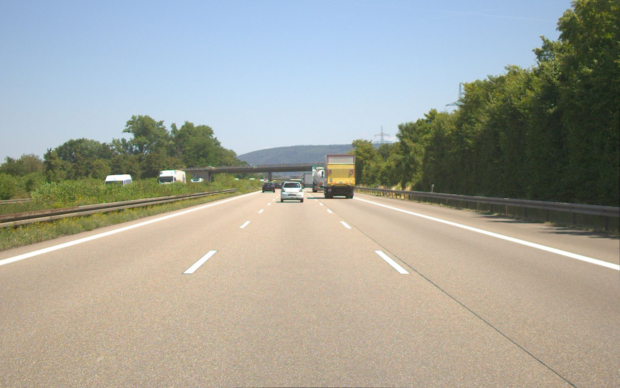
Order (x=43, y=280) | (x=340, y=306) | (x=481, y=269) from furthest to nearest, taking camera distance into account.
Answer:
(x=481, y=269) > (x=43, y=280) > (x=340, y=306)

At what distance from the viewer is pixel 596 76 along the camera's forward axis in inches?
1755

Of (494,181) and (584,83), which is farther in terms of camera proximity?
(494,181)

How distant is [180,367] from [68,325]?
301cm

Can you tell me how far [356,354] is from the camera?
9763 mm

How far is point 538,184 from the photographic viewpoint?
57.0 metres

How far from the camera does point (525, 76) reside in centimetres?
6562

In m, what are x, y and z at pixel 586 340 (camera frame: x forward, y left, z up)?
(10.66, -2.68, -1.44)

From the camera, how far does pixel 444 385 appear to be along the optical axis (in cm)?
826

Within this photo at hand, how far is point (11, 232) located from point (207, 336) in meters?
15.0

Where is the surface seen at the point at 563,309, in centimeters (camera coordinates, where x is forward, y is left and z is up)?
(1349, -311, -144)

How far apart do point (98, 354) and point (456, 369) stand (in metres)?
3.15

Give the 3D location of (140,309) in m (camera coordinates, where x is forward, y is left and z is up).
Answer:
(13.04, 1.97, -1.40)

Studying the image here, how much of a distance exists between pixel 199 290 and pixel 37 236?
11696mm

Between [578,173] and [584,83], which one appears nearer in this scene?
[584,83]

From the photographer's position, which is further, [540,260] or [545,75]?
[545,75]

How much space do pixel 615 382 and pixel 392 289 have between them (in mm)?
7276

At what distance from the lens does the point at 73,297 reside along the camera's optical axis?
14384 millimetres

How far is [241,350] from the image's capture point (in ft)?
32.7

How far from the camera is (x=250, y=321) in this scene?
1196 centimetres

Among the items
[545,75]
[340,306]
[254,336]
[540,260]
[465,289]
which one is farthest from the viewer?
[545,75]

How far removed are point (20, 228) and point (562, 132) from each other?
32.1 m

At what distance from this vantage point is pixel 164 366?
9.19 m
